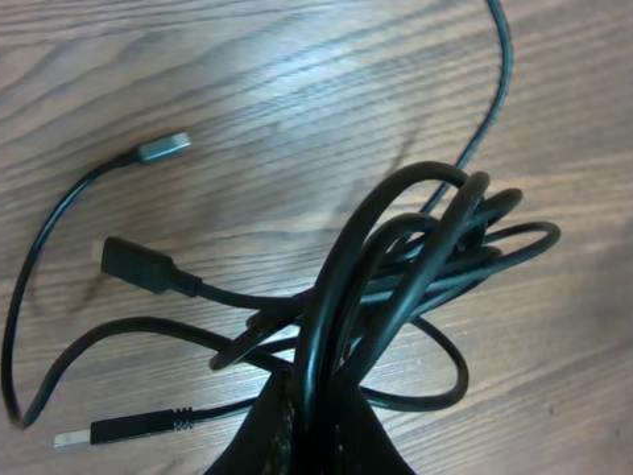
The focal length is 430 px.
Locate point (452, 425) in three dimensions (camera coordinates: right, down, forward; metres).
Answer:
(0.113, 0.156, 0.352)

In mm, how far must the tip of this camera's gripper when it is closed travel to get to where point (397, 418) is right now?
277

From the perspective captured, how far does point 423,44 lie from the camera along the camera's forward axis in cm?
26.5

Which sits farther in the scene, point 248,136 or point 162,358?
point 162,358

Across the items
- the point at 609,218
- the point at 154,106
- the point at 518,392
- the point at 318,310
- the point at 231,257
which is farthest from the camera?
the point at 518,392

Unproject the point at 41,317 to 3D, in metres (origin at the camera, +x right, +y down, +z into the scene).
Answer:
(-0.173, 0.050, 0.269)

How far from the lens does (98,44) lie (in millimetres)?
235

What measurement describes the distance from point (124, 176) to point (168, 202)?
0.029 meters

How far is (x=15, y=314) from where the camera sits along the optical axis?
0.265 meters

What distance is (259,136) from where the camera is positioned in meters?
0.263

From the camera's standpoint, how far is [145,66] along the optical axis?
24.2 cm

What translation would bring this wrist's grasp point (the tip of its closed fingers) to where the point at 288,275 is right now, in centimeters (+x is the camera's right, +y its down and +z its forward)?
(-1.9, -0.9, 19.5)

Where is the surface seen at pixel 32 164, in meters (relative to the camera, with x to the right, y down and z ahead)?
(-0.163, -0.042, 0.245)

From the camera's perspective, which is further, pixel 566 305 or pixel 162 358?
pixel 566 305

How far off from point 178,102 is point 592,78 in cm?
27.6

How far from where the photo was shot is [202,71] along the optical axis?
0.812ft

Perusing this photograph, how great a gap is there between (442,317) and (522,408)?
4.91 inches

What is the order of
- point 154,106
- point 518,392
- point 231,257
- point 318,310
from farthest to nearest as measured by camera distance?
point 518,392, point 231,257, point 154,106, point 318,310

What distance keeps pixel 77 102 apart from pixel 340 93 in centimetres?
15.2

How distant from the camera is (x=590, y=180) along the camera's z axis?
0.312m

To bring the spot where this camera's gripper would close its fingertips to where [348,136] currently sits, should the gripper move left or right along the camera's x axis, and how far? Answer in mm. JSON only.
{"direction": "right", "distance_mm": 21}

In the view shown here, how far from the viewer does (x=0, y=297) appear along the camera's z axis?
0.858 ft

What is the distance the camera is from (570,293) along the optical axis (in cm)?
33.8

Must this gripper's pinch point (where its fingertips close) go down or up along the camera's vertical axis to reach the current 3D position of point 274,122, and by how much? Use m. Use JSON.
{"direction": "up", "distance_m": 0.104}

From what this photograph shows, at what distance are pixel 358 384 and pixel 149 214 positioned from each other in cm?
21.6

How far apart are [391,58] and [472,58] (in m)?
0.055
